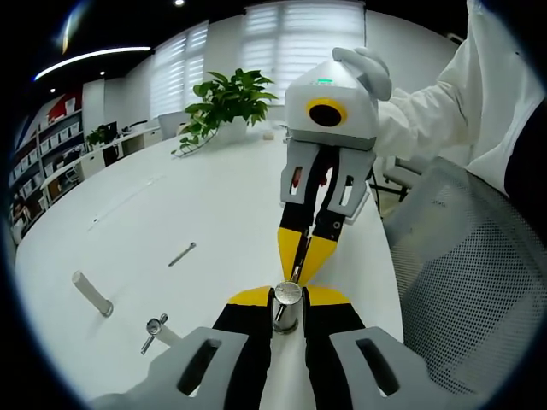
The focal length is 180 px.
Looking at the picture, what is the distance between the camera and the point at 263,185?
40.2 centimetres

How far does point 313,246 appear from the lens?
0.137 metres

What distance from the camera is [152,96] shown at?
2.477 m

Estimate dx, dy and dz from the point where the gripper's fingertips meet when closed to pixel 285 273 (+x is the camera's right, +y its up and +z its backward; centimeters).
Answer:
(-0.3, 0.6, -2.4)

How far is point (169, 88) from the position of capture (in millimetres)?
2327

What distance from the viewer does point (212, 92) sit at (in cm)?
63.5

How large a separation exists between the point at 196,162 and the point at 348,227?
19.91 inches

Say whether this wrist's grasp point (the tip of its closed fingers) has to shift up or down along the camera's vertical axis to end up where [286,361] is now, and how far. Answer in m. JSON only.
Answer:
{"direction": "down", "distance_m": 0.077}

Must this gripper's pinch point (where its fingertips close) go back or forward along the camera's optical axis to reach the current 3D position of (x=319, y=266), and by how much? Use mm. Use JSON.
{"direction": "forward", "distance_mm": 19}

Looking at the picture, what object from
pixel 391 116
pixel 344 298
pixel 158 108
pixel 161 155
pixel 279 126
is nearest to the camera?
pixel 344 298

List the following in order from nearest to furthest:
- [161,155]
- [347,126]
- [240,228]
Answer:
1. [347,126]
2. [240,228]
3. [161,155]

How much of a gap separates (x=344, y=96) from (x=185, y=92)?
11.306 feet

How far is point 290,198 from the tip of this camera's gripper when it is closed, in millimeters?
76

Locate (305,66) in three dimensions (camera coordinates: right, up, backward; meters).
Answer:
(0.262, 1.809, -1.768)

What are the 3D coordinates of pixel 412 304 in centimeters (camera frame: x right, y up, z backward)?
(17.5, -13.2, -17.6)

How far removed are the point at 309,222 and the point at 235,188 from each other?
27.3 cm

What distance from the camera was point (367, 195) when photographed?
0.139 meters

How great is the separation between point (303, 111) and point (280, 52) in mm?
2564

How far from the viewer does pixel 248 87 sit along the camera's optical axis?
666 mm

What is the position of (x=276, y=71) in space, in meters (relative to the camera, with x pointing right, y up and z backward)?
(-0.111, 1.806, -1.883)

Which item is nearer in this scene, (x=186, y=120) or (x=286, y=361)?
(x=286, y=361)

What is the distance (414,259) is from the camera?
0.701 feet

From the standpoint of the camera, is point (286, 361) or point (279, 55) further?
point (279, 55)

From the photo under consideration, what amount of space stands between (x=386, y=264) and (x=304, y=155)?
189 millimetres

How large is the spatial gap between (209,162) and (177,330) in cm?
50.6

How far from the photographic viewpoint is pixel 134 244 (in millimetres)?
213

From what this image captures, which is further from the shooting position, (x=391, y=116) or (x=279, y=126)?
(x=279, y=126)
